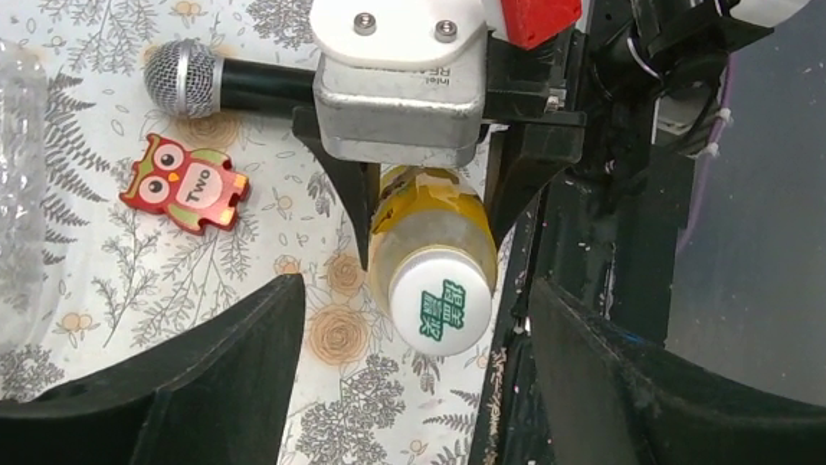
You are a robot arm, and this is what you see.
How far left or right should I steer the arm to line up with the bottle seen at 9,77? Left 23.4 cm.
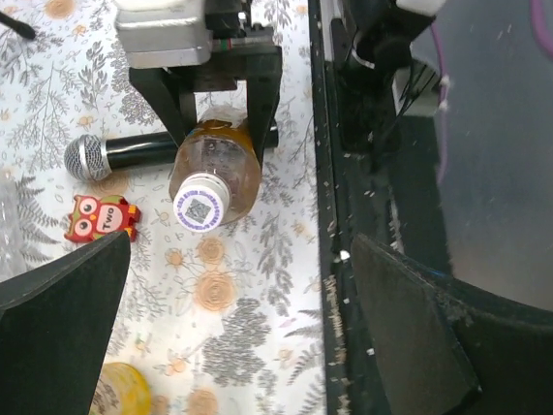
How far left or right should I steer the arm to line up with the cap seen at 200,205? Left 2.3 cm.
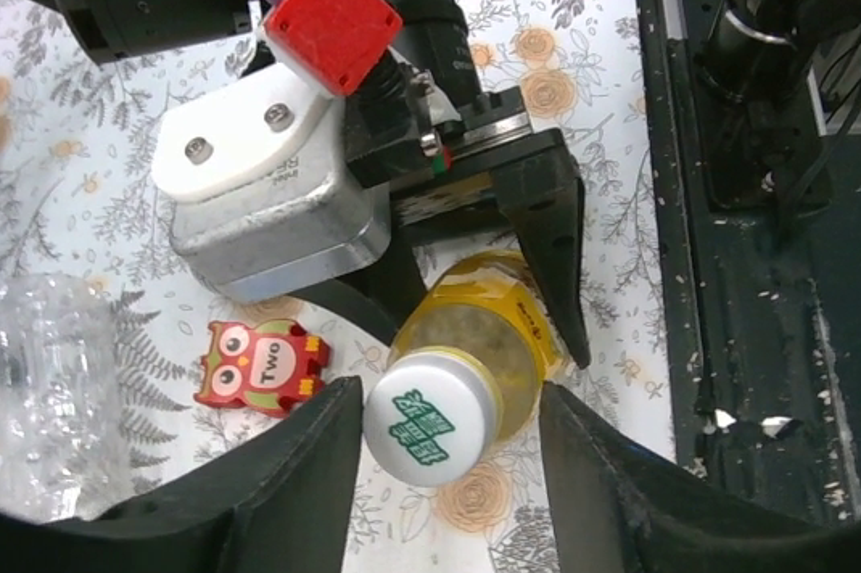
How far left or right should I steer the arm to line up with the red owl sticker? Left 10.7 cm.
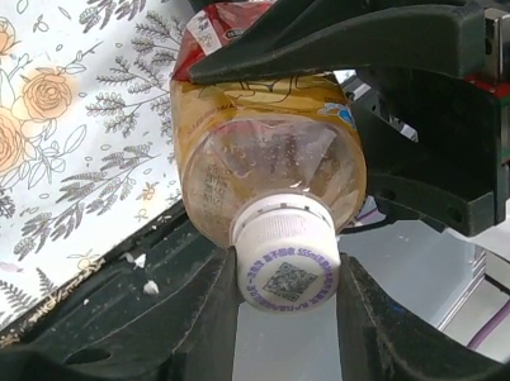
How far left or right should I steer the arm to line up with the bottle seen at 270,161? Left 0.6 cm.
